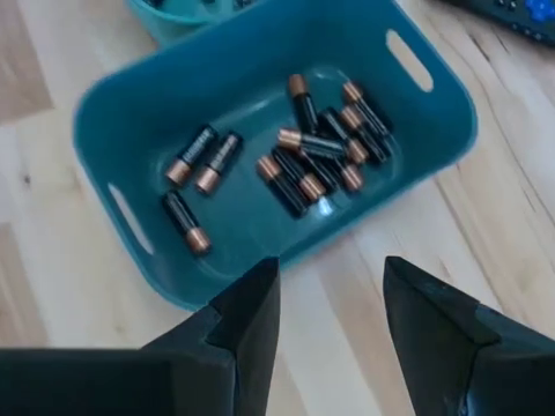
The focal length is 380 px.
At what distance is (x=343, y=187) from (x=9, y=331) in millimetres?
245

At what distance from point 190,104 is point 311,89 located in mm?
94

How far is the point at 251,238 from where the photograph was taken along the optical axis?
0.265 meters

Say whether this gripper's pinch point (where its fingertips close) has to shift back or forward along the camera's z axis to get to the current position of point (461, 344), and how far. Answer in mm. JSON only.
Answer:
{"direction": "back", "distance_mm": 47}

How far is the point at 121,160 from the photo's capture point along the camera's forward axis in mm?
244

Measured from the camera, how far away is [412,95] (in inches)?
9.78

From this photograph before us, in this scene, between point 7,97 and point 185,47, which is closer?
point 185,47

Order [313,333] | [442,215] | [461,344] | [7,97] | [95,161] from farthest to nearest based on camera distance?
[7,97] > [442,215] > [313,333] > [95,161] > [461,344]

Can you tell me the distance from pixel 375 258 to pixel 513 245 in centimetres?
10.5

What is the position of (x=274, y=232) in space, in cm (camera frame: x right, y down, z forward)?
(-0.2, 1.8, 26.6)

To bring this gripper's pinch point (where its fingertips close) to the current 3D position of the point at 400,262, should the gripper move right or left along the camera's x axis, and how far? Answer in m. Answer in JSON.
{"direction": "right", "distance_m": 0.017}

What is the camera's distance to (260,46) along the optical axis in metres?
0.251

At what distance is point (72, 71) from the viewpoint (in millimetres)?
303

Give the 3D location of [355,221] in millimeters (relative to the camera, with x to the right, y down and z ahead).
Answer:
(48, 8, 226)

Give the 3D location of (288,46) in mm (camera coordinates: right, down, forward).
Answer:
(8, -112, 263)

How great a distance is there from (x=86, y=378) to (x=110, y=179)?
195mm

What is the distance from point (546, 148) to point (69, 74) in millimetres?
383

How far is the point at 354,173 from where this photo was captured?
264 mm

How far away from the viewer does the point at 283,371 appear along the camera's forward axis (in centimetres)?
24.5

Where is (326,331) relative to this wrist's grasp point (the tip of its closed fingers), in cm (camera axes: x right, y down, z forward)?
(1.8, 6.4, 14.4)

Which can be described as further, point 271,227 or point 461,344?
point 271,227

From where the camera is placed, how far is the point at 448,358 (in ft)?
0.217

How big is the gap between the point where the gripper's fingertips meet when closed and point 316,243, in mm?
122

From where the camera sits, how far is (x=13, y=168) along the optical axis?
11.08 inches

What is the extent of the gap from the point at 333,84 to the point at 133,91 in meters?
0.148

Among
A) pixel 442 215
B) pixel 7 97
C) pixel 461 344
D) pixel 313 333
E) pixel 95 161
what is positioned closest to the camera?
pixel 461 344

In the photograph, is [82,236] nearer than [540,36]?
Yes
